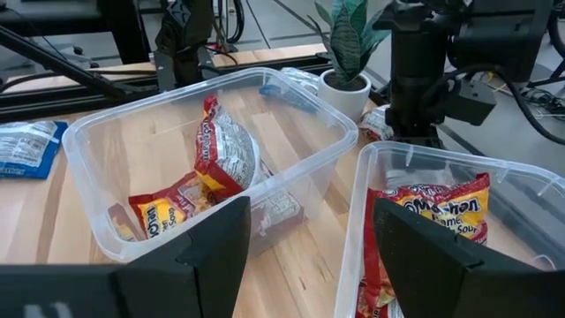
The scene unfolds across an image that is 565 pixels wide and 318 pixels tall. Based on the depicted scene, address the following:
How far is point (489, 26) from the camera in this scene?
0.26 m

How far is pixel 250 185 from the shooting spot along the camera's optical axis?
326 millimetres

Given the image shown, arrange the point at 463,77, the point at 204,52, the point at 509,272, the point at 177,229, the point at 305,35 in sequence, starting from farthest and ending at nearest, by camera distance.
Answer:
the point at 305,35 → the point at 204,52 → the point at 463,77 → the point at 177,229 → the point at 509,272

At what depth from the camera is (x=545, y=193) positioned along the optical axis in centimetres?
26.6

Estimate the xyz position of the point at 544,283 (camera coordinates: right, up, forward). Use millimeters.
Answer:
(39, -18, 43)

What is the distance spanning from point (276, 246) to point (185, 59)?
1.373 feet

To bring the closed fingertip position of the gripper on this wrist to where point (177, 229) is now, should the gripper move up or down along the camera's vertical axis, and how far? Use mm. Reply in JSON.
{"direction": "down", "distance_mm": 31}

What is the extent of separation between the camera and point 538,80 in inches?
97.53

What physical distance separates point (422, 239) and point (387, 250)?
2.1 cm

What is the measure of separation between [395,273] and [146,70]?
0.73 m

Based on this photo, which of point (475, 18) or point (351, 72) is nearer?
point (475, 18)

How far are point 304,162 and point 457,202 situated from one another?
148 millimetres

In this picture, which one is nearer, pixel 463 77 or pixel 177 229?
pixel 177 229

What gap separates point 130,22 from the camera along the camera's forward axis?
0.82 metres

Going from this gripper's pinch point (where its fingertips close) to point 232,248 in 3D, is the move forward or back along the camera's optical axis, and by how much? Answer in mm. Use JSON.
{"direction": "back", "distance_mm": 28}

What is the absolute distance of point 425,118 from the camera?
33.9 centimetres

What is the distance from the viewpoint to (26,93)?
1.800 feet

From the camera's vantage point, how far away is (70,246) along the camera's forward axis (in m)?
0.35

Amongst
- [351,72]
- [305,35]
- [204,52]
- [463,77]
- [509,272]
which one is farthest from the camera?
[305,35]

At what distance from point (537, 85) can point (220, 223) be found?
3.34 meters

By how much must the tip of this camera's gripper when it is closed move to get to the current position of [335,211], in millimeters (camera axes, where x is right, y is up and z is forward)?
(59, -54, 302)

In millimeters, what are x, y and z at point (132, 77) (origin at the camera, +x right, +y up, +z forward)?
(-350, 190, 643)

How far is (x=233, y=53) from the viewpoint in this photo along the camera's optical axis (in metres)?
0.76

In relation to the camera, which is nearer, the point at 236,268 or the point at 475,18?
the point at 236,268

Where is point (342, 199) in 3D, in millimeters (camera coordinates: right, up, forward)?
(82, -57, 428)

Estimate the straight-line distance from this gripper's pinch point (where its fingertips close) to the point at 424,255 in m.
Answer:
0.04

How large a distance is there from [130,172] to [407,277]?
45.2 cm
